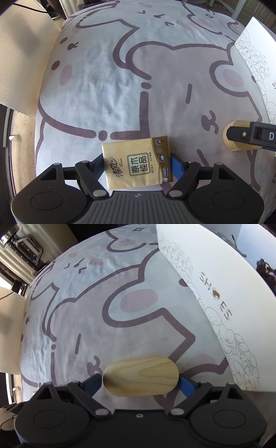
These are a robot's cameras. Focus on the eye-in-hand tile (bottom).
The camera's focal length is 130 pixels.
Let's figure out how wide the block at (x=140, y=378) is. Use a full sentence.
The estimated width of the block at (x=140, y=378) is 3.9 cm.
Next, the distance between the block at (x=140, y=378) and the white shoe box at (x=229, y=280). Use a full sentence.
The vector from the block at (x=140, y=378) to the white shoe box at (x=229, y=280) has a length of 12.7 cm.
